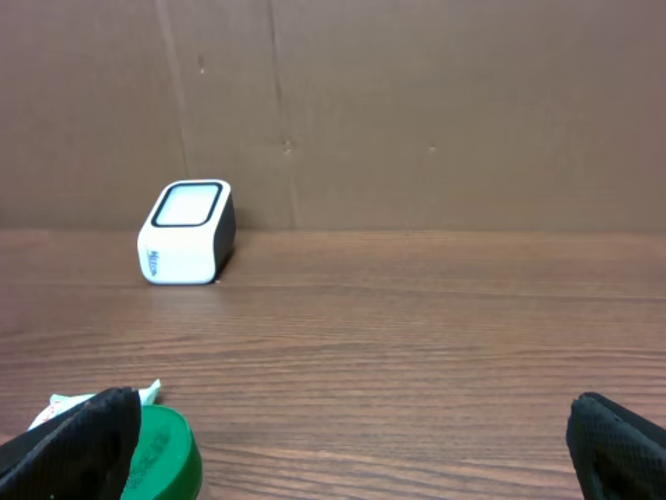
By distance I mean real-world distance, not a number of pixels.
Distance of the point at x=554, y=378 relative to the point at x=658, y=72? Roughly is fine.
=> about 39 centimeters
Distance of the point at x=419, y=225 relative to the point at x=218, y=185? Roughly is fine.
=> about 27 centimeters
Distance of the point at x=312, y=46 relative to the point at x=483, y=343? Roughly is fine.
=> about 40 centimeters
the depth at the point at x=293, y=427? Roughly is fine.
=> about 33 centimeters
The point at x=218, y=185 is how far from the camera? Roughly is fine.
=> about 57 centimeters
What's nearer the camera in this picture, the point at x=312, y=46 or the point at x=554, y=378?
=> the point at x=554, y=378
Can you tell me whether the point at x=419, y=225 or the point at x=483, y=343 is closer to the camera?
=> the point at x=483, y=343
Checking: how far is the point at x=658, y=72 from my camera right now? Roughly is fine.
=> about 49 centimeters
